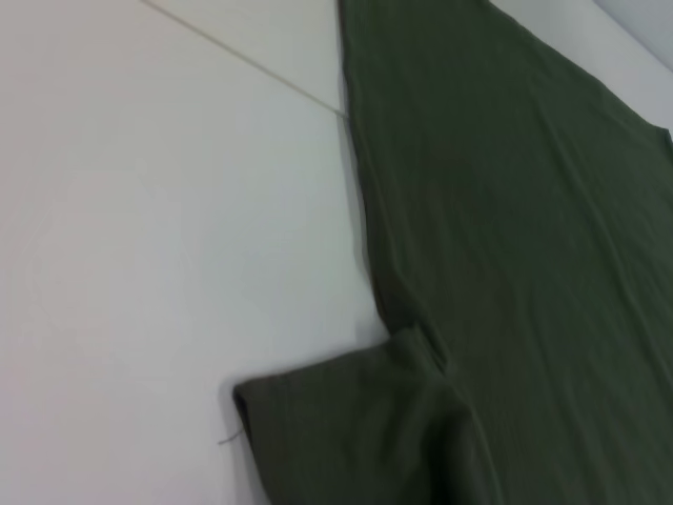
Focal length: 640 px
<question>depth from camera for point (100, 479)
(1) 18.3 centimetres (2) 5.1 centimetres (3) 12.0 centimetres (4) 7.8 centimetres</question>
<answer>(1)</answer>
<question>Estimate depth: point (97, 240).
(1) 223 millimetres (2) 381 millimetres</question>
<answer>(1)</answer>
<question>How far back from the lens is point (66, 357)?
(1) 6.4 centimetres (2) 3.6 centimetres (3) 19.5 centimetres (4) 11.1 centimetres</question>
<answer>(3)</answer>
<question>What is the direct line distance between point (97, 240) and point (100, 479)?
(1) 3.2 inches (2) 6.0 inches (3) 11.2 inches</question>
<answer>(1)</answer>
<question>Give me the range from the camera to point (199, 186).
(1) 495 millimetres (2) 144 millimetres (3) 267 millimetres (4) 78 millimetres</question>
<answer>(3)</answer>
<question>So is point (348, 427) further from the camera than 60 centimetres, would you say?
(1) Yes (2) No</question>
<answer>(2)</answer>
